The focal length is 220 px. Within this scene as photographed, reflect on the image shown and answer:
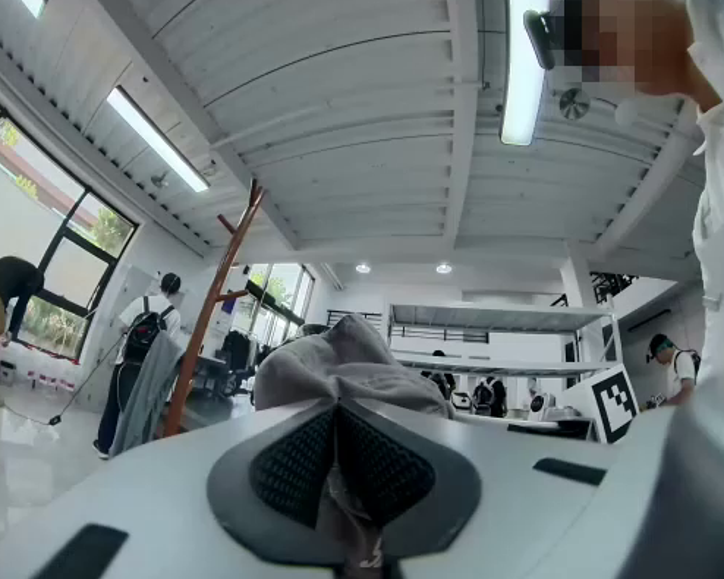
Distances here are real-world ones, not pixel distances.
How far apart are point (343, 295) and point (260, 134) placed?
21.120 ft

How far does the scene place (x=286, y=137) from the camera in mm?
1579

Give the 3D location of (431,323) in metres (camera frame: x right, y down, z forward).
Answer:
(0.702, 0.338, 2.204)

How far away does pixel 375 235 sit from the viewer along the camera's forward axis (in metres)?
2.752

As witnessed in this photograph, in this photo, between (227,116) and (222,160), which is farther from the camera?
(222,160)

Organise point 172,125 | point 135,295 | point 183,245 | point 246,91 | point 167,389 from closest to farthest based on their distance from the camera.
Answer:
point 167,389, point 246,91, point 172,125, point 135,295, point 183,245

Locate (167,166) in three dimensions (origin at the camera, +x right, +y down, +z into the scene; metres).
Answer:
(-2.185, -1.441, 1.775)

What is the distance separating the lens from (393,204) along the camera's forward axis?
223.3cm

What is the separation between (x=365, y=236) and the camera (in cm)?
278.4

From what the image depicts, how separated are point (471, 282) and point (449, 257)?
5.803m

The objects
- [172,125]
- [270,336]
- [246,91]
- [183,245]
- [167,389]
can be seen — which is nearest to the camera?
[167,389]

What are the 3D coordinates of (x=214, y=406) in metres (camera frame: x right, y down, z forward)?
(-2.460, 2.041, 3.034)

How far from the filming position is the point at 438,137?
1488 mm

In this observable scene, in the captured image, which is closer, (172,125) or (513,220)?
(172,125)

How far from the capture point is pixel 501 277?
6.886m

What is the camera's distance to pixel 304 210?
96.45 inches

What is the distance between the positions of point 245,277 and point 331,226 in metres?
2.925

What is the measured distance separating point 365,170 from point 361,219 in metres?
0.680

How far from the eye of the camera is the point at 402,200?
2159 mm

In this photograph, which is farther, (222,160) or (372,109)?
(222,160)

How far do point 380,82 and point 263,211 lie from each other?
68.24 inches

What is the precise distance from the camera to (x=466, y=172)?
1565mm

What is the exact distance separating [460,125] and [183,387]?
193.1 cm
